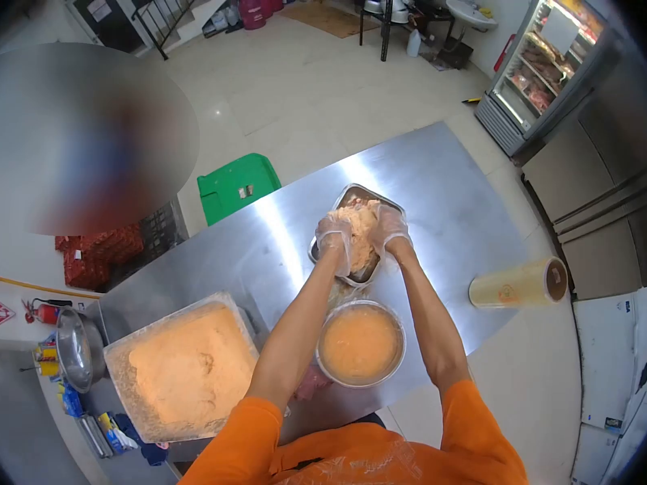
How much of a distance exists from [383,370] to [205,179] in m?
1.124

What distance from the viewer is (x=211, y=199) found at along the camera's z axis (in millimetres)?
1076

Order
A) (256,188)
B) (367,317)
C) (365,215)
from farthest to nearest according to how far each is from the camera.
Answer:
(256,188) → (365,215) → (367,317)

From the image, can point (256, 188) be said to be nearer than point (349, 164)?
No

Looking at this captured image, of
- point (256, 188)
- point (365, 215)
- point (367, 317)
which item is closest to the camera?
point (367, 317)

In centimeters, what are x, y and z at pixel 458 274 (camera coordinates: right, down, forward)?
(39.1, 8.9, 63.7)

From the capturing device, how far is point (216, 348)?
0.612 m

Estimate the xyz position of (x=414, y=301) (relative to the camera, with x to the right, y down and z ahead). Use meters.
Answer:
(0.169, 0.109, 0.430)

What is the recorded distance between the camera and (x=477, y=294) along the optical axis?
2.003 ft

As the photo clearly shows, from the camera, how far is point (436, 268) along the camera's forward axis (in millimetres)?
660

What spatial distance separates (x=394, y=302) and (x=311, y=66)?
2.415 metres

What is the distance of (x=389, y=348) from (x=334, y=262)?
0.284 m

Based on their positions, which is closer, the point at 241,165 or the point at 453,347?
the point at 453,347

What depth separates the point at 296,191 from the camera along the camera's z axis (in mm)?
747

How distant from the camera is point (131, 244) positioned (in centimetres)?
143.1

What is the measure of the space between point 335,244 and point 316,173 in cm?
35.7

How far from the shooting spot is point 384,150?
778 millimetres

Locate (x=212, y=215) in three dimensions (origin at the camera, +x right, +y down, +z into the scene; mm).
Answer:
(-514, -127, 1067)

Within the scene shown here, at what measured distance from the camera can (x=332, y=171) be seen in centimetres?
76.7

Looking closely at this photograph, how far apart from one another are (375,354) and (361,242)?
0.942 feet

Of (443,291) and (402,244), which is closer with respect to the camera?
(402,244)

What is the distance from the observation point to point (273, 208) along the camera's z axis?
28.98 inches

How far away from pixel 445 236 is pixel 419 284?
1.008 feet
